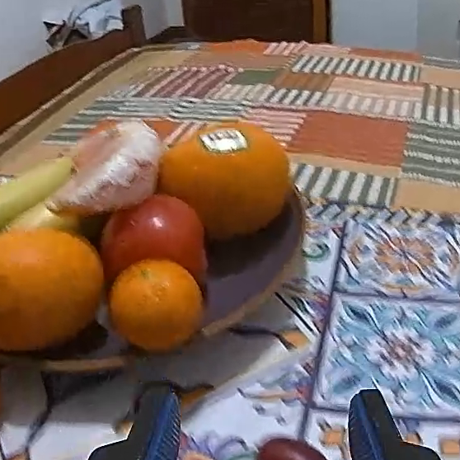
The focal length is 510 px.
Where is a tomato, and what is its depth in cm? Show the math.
Position in the image: (156, 234)
Edges: (99, 240), (204, 240)
Apparent span = 204 − 99 = 105 px
True span ≈ 4.5 cm
Distance = focal length × true span ÷ apparent span = 510 × 4.5 ÷ 105 = 21.9 cm
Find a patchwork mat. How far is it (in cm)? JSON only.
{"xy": [440, 123], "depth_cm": 82.6}
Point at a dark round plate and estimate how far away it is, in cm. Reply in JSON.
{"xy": [267, 263], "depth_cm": 23.6}
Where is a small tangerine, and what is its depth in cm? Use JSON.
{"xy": [156, 304], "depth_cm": 17.6}
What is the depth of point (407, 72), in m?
1.04
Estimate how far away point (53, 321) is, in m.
0.18
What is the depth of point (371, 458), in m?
0.10
